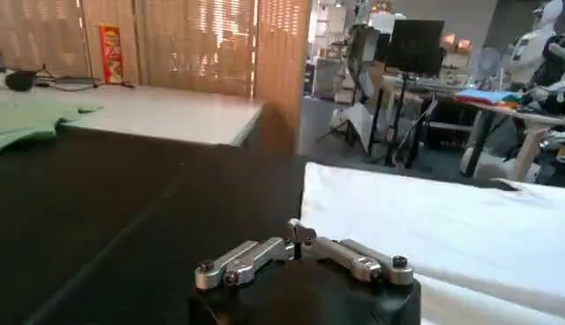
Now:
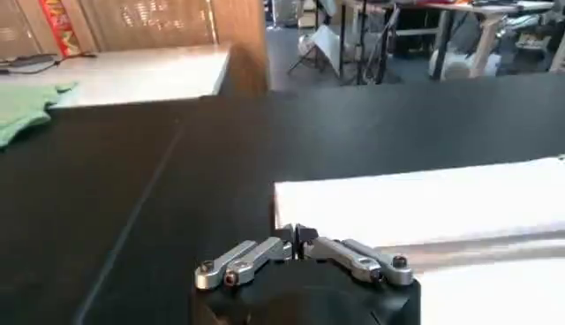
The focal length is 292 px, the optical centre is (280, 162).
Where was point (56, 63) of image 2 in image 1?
[95, 86]
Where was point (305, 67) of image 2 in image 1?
[334, 138]
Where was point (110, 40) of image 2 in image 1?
[153, 76]
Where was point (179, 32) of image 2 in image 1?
[219, 82]
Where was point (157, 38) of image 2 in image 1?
[197, 83]
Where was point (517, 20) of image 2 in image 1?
[562, 134]
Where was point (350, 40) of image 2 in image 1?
[383, 121]
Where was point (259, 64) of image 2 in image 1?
[289, 126]
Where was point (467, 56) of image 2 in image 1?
[505, 159]
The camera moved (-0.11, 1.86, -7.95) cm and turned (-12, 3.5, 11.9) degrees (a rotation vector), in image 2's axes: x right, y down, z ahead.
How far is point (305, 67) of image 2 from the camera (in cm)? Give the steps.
Same point in image 1: (334, 138)
Lens distortion: small
Corrected for the turn = (334, 138) rotated by (12, -3.5, -11.9) degrees = (305, 66)
Disparity in y = 66 - 67 = -1 px, too small to triangulate
Depth by eye ≈ 357.5 cm
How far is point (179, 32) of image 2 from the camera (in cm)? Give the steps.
Same point in image 1: (219, 82)
Lens distortion: small
Corrected for the turn = (219, 82) rotated by (12, -3.5, -11.9) degrees = (171, 28)
Disparity in x = 171 - 179 = -8 px, too small to triangulate
Depth by eye ≈ 117.5 cm
